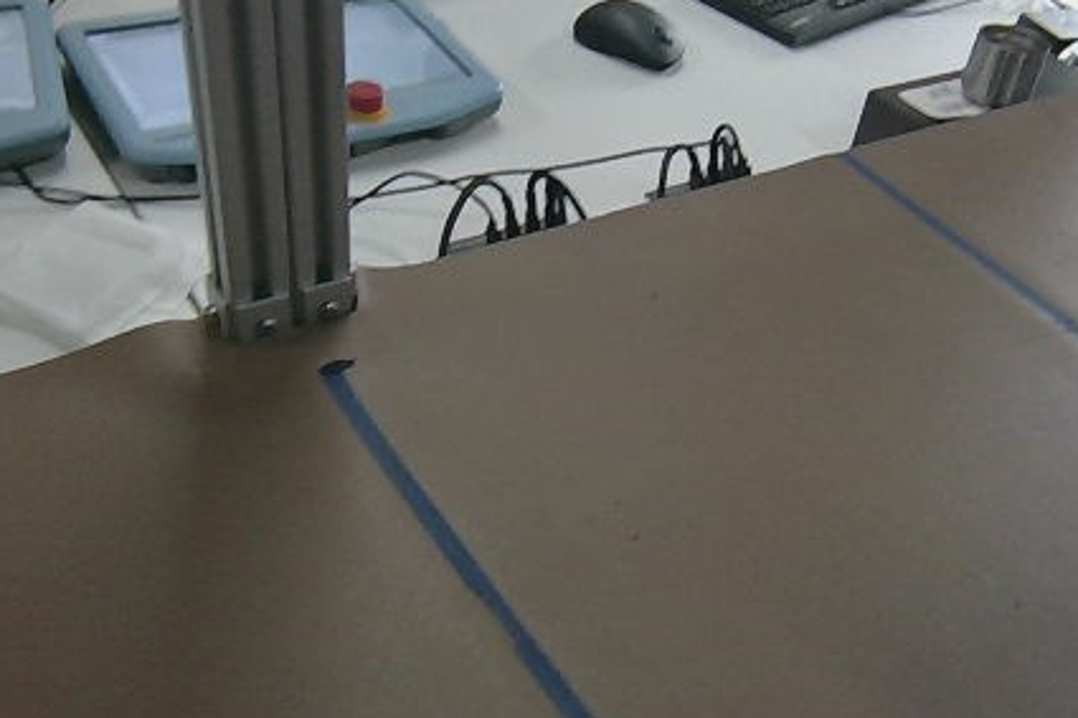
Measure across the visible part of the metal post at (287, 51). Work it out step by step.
Physical size: about 5.6 cm
Endpoints: (187, 56), (342, 49)
Apparent size = sqrt((342 - 187)^2 + (56 - 49)^2) = 155 px
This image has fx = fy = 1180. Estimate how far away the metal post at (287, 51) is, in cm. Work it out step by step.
Distance from the camera = focal length * physical size / apparent size = 1180 * 5.6 / 155 = 42.6 cm
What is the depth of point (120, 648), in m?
0.410
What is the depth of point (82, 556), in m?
0.426
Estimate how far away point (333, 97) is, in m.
0.458
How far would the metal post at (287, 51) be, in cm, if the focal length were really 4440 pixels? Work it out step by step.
Distance from the camera = focal length * physical size / apparent size = 4440 * 5.6 / 155 = 160.4 cm
